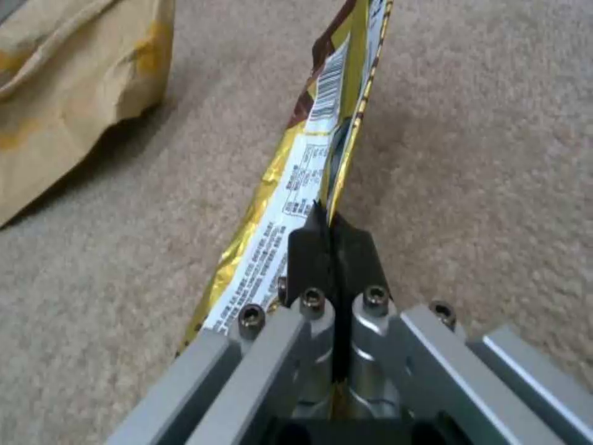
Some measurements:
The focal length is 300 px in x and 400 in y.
Which one is closer up, the spot at pixel column 255, row 67 or the paper bag seen at column 73, row 87? Use a full sentence. -> Depth-wise, of the spot at pixel column 255, row 67 and the paper bag seen at column 73, row 87, the nearer is the paper bag seen at column 73, row 87.
Which one is closer up, the spot at pixel column 362, row 313 or the spot at pixel column 267, row 103? Use a full sentence. -> Depth-wise, of the spot at pixel column 362, row 313 and the spot at pixel column 267, row 103, the nearer is the spot at pixel column 362, row 313.
Which one is closer up, the spot at pixel column 458, row 60 or the spot at pixel column 398, row 25? Use a full sentence. -> Depth-wise, of the spot at pixel column 458, row 60 and the spot at pixel column 398, row 25, the nearer is the spot at pixel column 458, row 60.
Tell me the distance from the viewpoint to the spot at pixel column 24, row 28. Use a full sentence. -> The camera sees the spot at pixel column 24, row 28 at a depth of 20.6 cm.
Based on this photo, what's the distance between the paper bag seen at column 73, row 87 and the spot at pixel column 398, row 25? Use a full sentence. -> The 3D distance between the paper bag seen at column 73, row 87 and the spot at pixel column 398, row 25 comes to 22.7 cm.
Please tell me the depth of the spot at pixel column 105, row 84 as seen from the camera. Use a full sentence. -> The camera's distance to the spot at pixel column 105, row 84 comes out to 18.7 cm.
